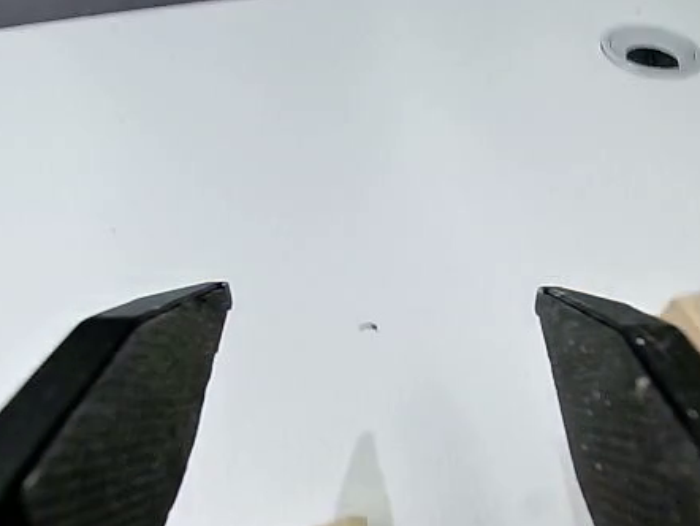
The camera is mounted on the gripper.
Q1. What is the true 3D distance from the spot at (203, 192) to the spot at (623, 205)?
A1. Roughly 8 inches.

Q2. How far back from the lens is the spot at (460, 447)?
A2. The camera is 6 inches from the spot at (460, 447).

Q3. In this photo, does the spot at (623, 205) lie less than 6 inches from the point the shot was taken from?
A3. No

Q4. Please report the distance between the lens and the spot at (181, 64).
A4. 12 inches from the camera.

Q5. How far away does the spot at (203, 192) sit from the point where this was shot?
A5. 9 inches or so.

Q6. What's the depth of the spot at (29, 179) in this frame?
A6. It's about 10 inches away.

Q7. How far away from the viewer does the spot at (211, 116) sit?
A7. I'd say 10 inches.

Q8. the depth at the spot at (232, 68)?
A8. The depth is 12 inches.

